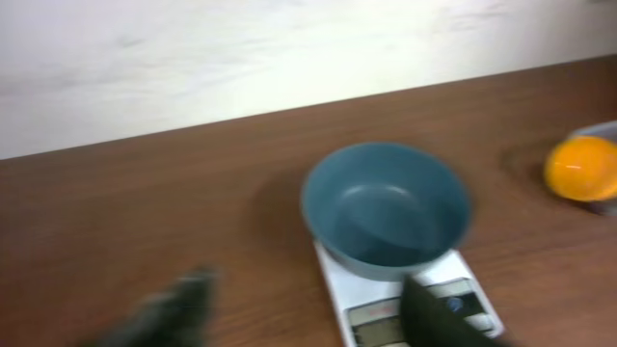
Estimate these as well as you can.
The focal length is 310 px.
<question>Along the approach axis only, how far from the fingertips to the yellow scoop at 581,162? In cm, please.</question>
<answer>21.9 centimetres</answer>
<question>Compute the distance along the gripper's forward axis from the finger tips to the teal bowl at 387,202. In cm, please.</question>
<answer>27.2 centimetres</answer>
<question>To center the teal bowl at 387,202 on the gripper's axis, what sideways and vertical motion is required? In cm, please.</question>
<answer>right 10.0 centimetres, down 13.7 centimetres</answer>
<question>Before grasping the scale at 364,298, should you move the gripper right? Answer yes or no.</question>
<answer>yes</answer>
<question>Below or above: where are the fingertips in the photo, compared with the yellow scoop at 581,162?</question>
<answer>below</answer>
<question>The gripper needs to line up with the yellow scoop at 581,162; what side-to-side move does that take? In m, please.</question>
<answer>right 0.278 metres</answer>
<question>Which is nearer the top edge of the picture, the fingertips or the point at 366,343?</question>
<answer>the fingertips</answer>
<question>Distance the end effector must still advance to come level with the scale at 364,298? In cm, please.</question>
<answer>16.9 centimetres</answer>
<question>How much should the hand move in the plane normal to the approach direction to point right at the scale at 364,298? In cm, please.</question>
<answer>right 6.0 centimetres, down 19.2 centimetres</answer>
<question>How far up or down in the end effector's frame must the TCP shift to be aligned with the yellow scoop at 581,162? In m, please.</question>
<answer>down 0.056 metres</answer>
